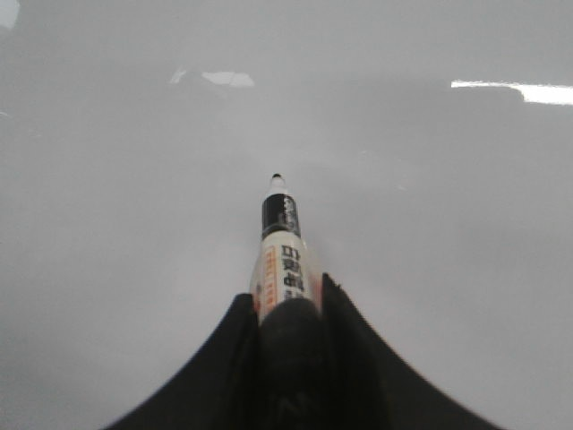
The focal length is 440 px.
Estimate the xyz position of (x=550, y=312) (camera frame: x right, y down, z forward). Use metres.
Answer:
(0.140, 0.056, 0.234)

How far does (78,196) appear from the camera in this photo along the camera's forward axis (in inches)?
13.69

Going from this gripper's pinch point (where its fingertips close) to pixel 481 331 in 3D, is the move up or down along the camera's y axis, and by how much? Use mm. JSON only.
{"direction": "down", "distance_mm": 39}

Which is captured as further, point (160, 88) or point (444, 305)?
point (160, 88)

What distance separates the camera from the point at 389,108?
243 mm

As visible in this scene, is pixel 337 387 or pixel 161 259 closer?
pixel 337 387

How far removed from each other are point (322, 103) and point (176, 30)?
11.0 centimetres

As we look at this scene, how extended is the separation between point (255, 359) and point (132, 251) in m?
0.279

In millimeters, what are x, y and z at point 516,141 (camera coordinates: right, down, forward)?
(117, -32, 223)

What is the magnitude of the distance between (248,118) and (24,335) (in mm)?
307

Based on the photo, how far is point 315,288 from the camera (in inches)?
5.24

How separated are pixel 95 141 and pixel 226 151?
11.0cm

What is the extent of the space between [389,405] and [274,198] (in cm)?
13.0

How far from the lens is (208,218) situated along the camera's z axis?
0.999 feet

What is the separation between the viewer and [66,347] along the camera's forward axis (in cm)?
38.9

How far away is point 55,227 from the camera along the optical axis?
1.196 feet

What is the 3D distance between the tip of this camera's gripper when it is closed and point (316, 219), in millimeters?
160

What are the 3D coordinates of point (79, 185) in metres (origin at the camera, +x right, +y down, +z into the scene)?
(-0.159, -0.015, 0.345)

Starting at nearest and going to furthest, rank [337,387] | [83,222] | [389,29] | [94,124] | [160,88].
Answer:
1. [337,387]
2. [389,29]
3. [160,88]
4. [94,124]
5. [83,222]

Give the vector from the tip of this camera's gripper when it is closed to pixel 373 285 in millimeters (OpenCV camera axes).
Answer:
(52, 17, 152)

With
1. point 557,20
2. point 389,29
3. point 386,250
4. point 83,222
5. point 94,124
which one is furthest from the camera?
point 83,222

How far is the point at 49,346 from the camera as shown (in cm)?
39.8

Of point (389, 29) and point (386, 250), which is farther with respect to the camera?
point (386, 250)

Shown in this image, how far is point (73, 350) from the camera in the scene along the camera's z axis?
387mm

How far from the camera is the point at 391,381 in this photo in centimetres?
7.3

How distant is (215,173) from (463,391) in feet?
0.665

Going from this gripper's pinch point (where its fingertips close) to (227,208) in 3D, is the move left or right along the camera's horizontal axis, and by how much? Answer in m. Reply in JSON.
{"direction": "left", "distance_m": 0.041}
